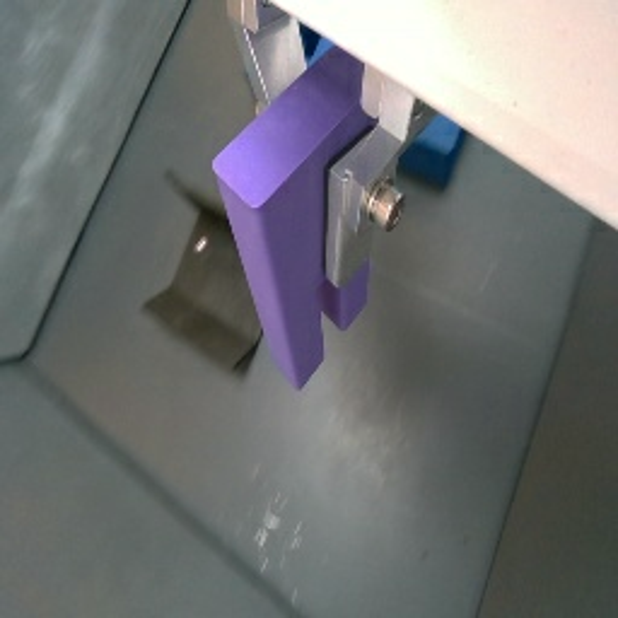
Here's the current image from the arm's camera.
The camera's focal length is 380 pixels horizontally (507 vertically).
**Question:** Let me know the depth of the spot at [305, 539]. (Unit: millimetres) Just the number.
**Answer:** 340

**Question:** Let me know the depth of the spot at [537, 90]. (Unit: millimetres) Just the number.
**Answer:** 62

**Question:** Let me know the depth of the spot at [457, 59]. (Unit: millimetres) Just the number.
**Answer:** 68

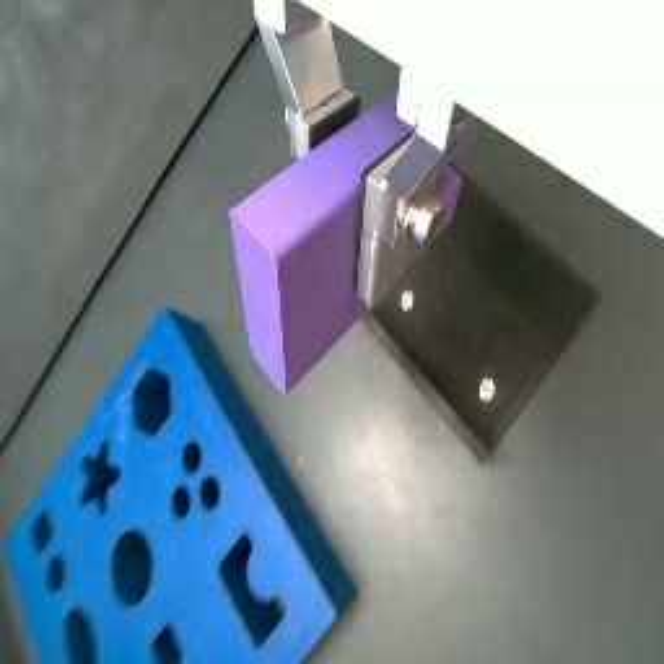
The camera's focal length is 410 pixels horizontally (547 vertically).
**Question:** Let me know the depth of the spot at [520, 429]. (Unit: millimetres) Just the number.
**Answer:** 279

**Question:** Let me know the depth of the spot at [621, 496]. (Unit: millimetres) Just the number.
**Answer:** 254

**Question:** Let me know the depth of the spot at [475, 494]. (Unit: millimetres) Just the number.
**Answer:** 283

